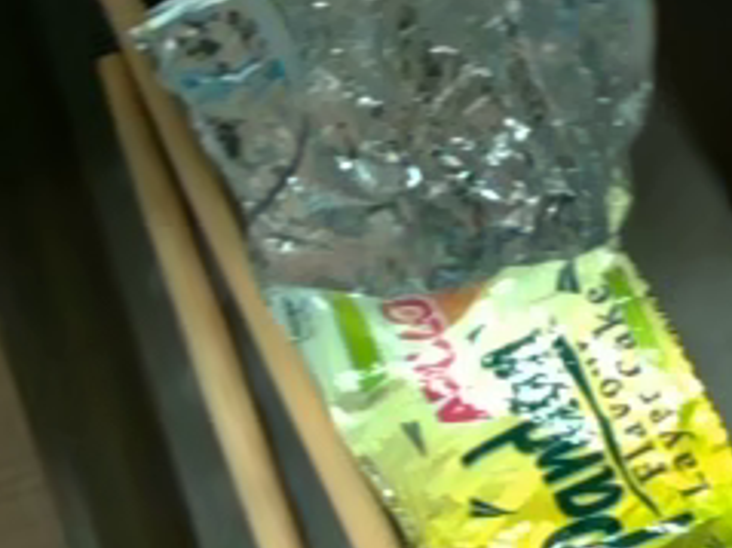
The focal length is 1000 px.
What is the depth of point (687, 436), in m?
0.161
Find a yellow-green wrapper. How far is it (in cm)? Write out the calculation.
Location: (525, 414)
Edge pixels: (393, 516), (687, 363)
Size in the image = √((687 − 393)² + (516 − 363)²) = 331 px
True size ≈ 5.2 cm
Distance from the camera = focal length × true size / size in the image = 1000 × 5.2 / 331 = 15.7 cm
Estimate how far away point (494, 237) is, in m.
0.140
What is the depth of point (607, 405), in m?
0.159
